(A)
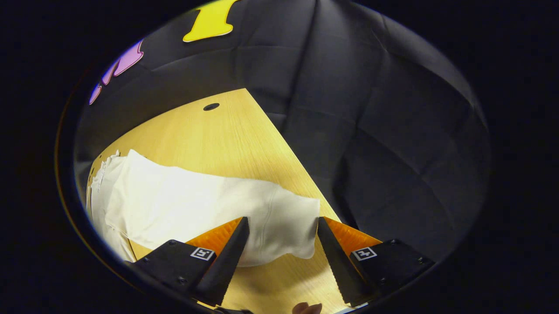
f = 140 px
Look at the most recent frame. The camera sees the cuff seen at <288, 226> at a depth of 14 cm.
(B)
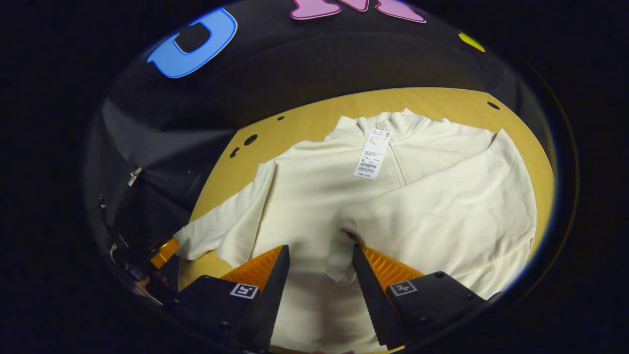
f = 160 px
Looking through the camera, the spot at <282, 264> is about 11 cm away.
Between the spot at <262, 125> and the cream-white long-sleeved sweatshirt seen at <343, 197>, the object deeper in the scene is the spot at <262, 125>.
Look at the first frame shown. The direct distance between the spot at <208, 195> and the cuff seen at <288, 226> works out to 12 cm.
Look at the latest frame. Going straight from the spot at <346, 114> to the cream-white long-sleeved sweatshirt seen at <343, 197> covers 29 cm.
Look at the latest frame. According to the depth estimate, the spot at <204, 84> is 33 cm from the camera.
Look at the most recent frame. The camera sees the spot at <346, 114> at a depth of 40 cm.
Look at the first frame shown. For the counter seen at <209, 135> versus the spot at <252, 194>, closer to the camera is the spot at <252, 194>.
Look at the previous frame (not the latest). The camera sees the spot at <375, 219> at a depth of 43 cm.
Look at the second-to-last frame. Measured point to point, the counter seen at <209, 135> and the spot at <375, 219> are 66 cm apart.
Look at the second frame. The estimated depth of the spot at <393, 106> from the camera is 36 cm.
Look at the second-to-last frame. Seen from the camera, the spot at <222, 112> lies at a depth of 36 cm.
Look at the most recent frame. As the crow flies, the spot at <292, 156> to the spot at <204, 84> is 41 cm.
